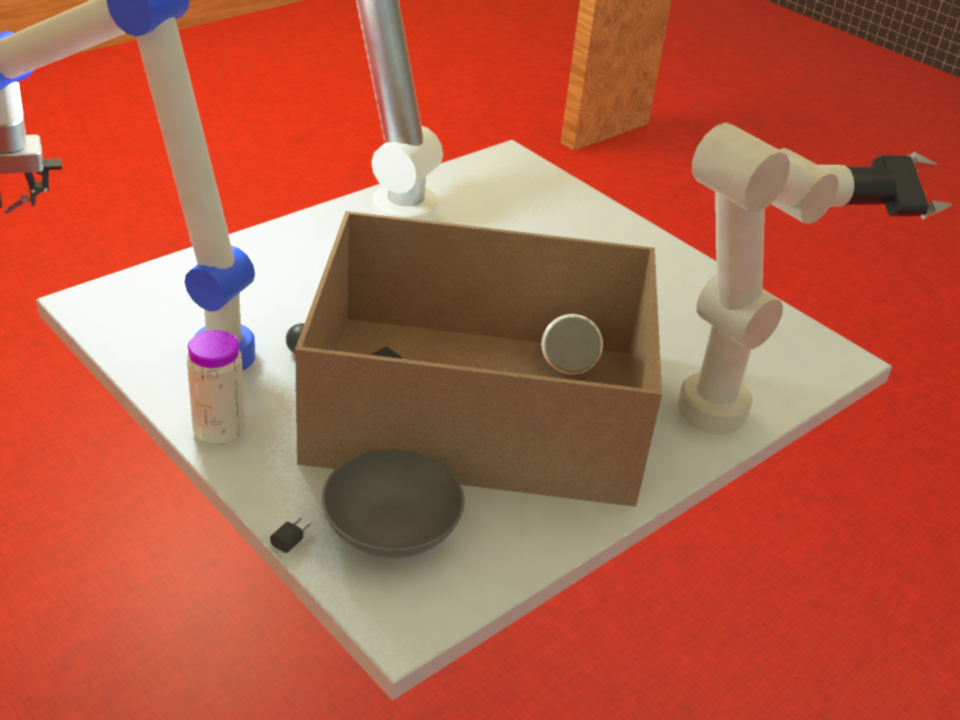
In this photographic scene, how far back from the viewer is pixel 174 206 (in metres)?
3.240

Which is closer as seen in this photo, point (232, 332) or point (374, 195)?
point (232, 332)

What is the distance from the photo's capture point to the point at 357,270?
156.3 cm

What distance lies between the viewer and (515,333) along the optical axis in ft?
5.255

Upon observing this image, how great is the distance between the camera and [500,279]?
1.551 m

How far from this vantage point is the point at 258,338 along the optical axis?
156.7 cm

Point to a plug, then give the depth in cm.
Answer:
(288, 535), 126.7 cm

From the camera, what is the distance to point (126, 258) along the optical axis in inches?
118.94

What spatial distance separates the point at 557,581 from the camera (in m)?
1.278

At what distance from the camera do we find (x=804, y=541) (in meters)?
2.416

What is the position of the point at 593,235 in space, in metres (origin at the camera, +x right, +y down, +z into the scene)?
(0.178, -0.195, 1.847)

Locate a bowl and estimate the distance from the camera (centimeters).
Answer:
[392, 502], 133.9 centimeters

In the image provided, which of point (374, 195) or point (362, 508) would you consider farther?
point (374, 195)

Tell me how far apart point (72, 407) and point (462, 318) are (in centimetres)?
129.8

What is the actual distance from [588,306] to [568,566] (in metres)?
0.407

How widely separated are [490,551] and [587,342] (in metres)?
0.286

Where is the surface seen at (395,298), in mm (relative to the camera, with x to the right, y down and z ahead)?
(-114, -83, 1585)

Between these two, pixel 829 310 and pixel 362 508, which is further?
pixel 829 310

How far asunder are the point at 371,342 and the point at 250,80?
2.572 metres
